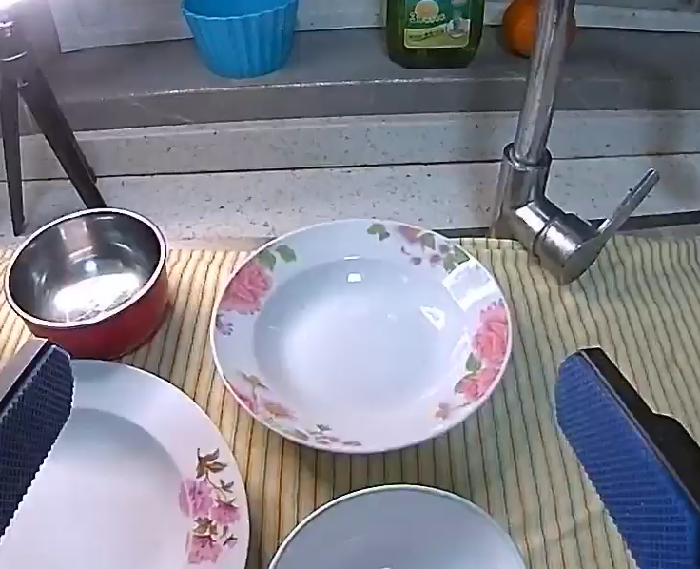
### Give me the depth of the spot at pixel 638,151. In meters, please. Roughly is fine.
0.54

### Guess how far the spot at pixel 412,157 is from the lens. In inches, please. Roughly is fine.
21

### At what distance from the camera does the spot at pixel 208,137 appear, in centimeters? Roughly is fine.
52

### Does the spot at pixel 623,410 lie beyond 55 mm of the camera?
Yep

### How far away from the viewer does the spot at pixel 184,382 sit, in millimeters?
350

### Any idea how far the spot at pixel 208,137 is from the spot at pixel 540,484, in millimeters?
403

